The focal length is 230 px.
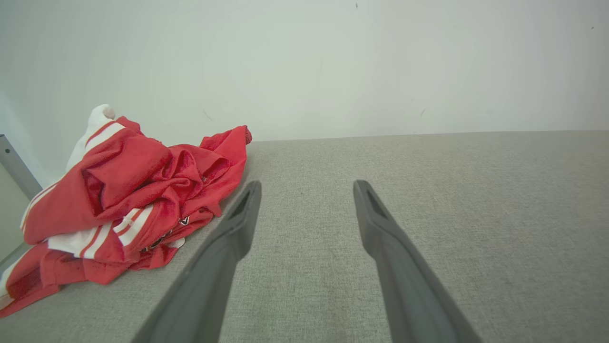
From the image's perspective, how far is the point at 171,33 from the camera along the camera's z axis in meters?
0.501

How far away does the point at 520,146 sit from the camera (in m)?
0.352

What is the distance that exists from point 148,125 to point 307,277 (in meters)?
0.626

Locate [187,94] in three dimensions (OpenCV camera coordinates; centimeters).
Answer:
(-28.6, -21.6, 56.1)

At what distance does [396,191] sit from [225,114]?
0.477m

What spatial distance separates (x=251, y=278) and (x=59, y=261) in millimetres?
172

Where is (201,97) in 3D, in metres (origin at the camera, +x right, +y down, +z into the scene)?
(-0.253, -0.208, 0.565)

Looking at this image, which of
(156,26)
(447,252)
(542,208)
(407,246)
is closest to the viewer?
(407,246)

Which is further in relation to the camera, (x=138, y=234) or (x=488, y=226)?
(x=488, y=226)

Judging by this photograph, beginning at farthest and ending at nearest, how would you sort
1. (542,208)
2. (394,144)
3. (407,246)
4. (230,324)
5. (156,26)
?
(156,26), (394,144), (542,208), (230,324), (407,246)

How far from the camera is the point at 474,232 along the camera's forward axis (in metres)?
0.211

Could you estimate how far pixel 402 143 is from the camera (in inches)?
15.36

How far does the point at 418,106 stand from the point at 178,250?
1.910 ft

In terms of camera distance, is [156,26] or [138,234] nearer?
[138,234]

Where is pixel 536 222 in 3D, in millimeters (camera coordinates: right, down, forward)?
(228, 39, 214)

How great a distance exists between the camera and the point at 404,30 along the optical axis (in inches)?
19.01

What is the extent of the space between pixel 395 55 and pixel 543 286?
49.8cm

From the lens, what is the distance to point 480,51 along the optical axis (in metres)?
0.494

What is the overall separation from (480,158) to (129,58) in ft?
2.426

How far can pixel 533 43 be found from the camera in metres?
0.479

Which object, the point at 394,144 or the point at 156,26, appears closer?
the point at 394,144

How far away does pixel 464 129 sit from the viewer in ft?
1.903

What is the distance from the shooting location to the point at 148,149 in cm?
22.9
